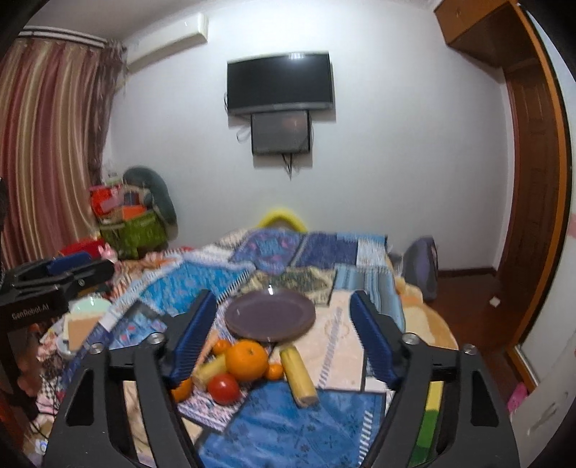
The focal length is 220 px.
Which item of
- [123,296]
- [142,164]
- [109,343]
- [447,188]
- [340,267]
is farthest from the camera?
[142,164]

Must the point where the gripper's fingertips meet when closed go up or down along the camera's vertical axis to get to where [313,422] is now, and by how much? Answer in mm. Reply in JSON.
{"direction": "down", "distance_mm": 221}

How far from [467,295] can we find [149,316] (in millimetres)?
1996

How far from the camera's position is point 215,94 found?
137.2cm

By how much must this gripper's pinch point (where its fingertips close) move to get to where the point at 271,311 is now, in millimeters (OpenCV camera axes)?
(-23, 125, 345)

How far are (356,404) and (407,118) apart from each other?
1.65m

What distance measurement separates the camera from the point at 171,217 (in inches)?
65.25

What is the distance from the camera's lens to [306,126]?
1.30m

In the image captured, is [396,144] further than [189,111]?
No

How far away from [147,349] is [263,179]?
5.083 ft

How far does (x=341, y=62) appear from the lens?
1164mm

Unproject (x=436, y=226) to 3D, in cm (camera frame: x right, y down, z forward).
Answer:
(121.1, -9.1, 143.7)

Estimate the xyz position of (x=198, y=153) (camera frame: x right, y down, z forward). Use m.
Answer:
(-0.637, -0.654, 1.543)

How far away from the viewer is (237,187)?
1.59m

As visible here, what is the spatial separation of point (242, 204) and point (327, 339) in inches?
53.66

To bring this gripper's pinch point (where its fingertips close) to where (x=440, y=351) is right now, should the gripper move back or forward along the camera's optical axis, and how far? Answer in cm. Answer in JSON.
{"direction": "back", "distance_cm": 6.5}

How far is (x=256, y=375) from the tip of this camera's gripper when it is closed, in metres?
0.23

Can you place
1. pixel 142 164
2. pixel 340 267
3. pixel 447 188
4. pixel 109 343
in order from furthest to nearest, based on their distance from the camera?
pixel 142 164 > pixel 447 188 > pixel 340 267 > pixel 109 343

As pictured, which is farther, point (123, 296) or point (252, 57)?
point (252, 57)

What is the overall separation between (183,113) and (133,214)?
87.9 centimetres

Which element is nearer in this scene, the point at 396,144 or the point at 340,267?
the point at 340,267

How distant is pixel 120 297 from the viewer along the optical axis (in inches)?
18.70

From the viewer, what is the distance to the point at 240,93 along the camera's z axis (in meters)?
1.29

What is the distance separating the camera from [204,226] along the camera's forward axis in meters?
1.73

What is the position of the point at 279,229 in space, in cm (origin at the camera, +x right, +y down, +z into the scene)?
(-1.2, -6.9, 162.0)

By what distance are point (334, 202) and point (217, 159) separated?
3.003ft

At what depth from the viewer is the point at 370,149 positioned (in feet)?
4.44
